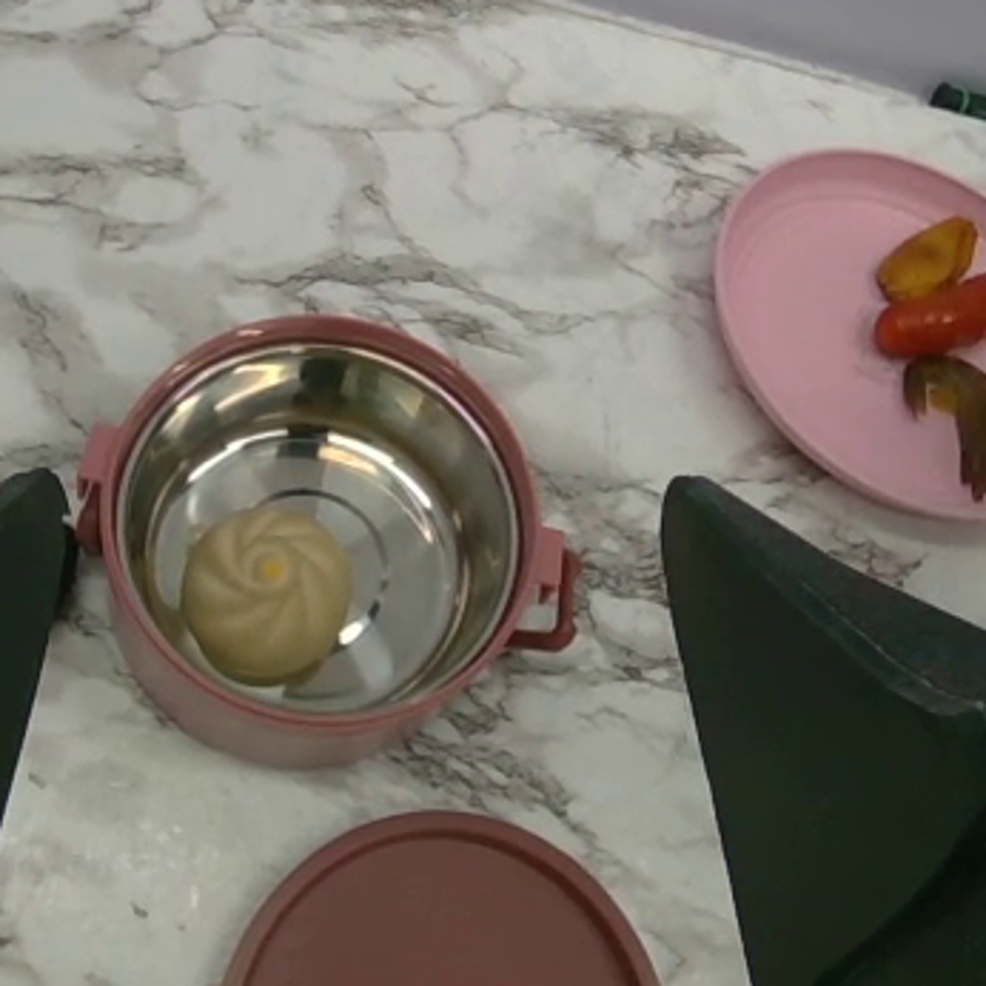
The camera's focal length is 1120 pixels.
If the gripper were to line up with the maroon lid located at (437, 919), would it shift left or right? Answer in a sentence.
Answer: Horizontally, the maroon lid located at (437, 919) is offset from the gripper to the right.
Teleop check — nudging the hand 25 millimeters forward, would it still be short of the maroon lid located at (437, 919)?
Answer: No.
